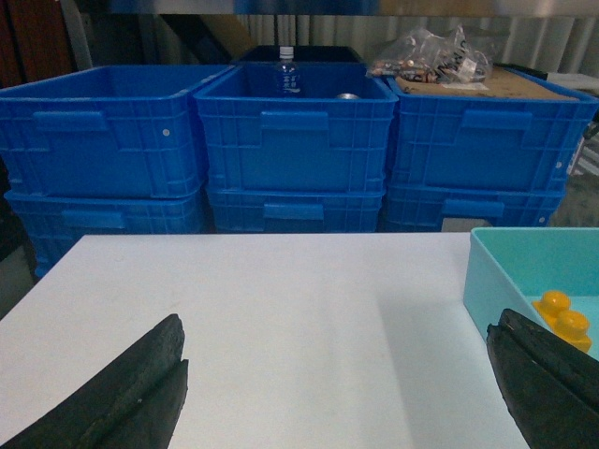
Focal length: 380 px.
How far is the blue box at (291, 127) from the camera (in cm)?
59.5
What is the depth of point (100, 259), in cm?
55.8
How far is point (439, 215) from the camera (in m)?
0.701
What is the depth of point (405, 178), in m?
0.672
